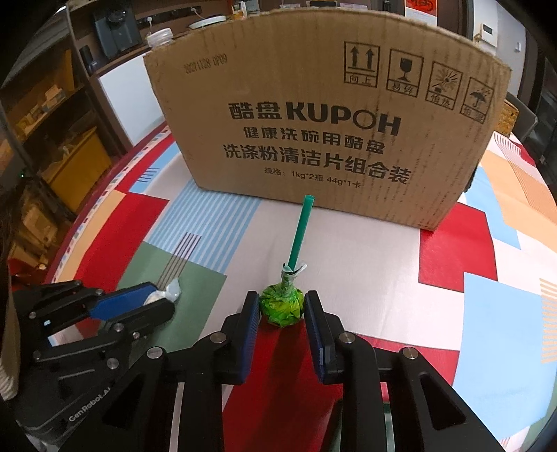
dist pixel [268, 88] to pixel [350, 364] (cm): 14
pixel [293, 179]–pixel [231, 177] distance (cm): 6
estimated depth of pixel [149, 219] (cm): 20
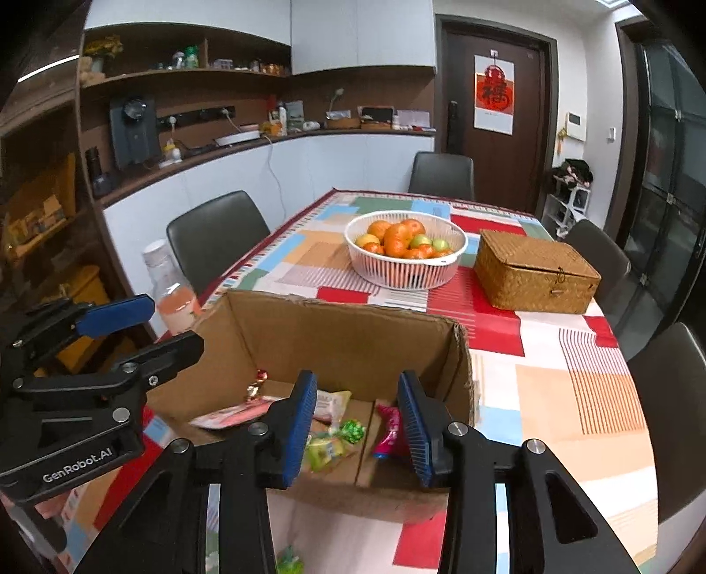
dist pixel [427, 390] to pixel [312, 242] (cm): 52
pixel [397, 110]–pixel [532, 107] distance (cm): 116
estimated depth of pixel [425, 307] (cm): 47
